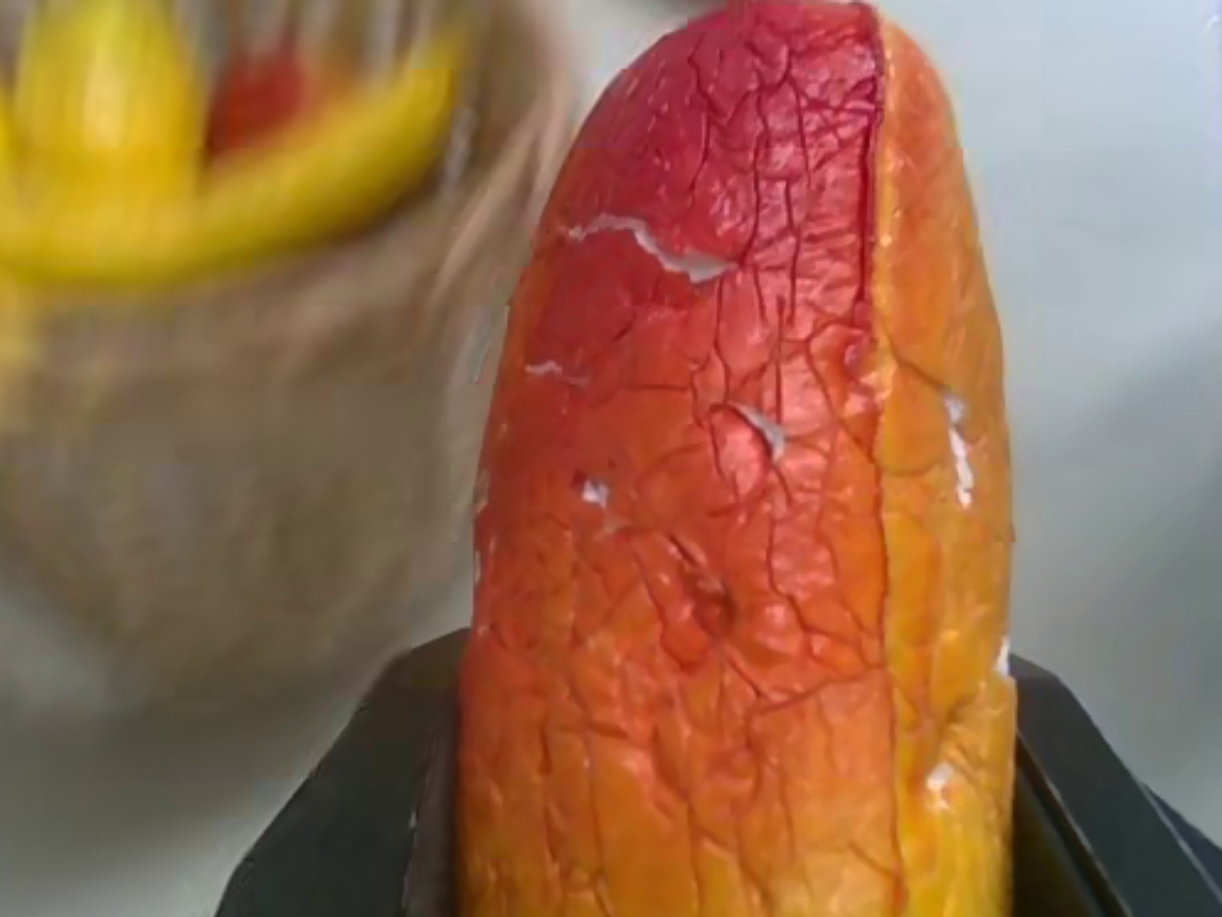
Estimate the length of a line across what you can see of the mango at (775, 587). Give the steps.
Physical size ≈ 3.6 cm
Edge pixels: (475, 583), (1007, 591)
Apparent size = √((1007 - 475)² + (591 - 583)²) = 532 px
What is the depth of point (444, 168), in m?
0.210
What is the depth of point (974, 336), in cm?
6.9
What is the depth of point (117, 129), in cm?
22.0
